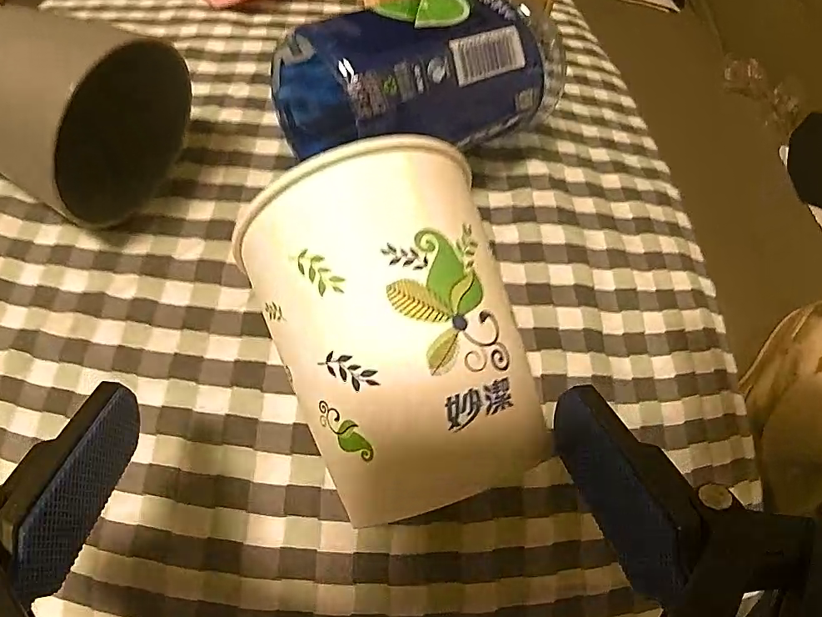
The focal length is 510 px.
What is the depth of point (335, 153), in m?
0.12
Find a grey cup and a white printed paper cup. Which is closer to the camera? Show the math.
Grey cup: at (94, 117), depth: about 19.4 cm
White printed paper cup: at (366, 257), depth: about 10.8 cm
Depths: 10.8 < 19.4
Closer to the camera: white printed paper cup
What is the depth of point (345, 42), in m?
0.16
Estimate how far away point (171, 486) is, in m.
0.13
